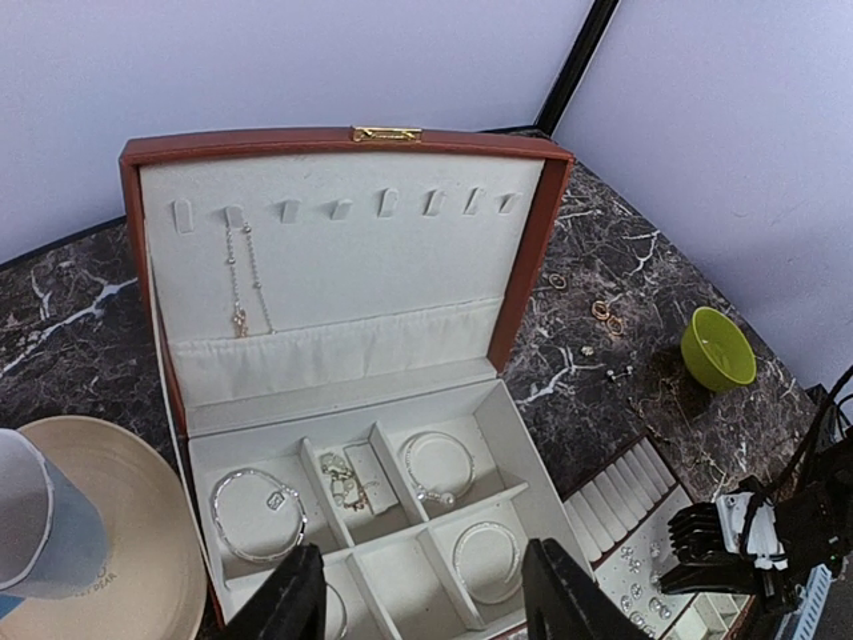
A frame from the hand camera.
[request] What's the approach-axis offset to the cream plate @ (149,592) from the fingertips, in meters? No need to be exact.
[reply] 0.07 meters
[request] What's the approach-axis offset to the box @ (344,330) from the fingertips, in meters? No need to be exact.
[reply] 0.18 meters
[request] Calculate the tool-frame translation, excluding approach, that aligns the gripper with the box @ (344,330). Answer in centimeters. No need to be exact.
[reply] 5 centimeters left, then 3 centimeters down
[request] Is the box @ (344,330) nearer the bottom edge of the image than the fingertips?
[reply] no
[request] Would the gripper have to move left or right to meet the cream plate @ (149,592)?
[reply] left
